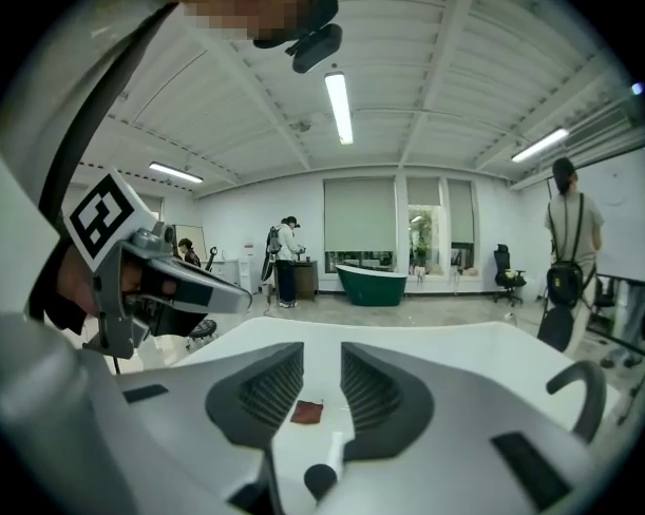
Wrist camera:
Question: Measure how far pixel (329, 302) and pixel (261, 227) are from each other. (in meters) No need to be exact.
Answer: 2.4 metres

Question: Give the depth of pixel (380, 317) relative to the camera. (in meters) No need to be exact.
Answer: 2.2 metres

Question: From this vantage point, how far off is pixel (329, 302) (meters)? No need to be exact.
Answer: 2.9 metres

